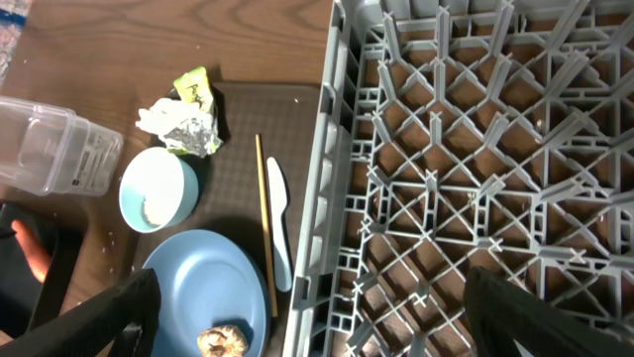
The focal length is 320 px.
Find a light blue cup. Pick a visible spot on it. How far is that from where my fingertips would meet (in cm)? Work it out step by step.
Where the fingertips would meet: pixel (313, 295), depth ≈ 9.5 cm
Light blue cup: pixel (159, 175), depth ≈ 48.2 cm
Ahead = object depth - fingertip depth = 48.2 - 9.5 = 38.7 cm
Right of the fingertips ≈ -23.1 cm
Down from the fingertips ≈ -3.8 cm
Straight-line distance = √(ahead² + right² + down²) = √(38.7² + (-23.1)² + (-3.8)²) = 45.2 cm
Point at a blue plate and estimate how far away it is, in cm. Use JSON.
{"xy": [214, 296], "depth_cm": 42.9}
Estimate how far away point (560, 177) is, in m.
0.313
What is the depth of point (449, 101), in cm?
36.8
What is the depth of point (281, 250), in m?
0.404
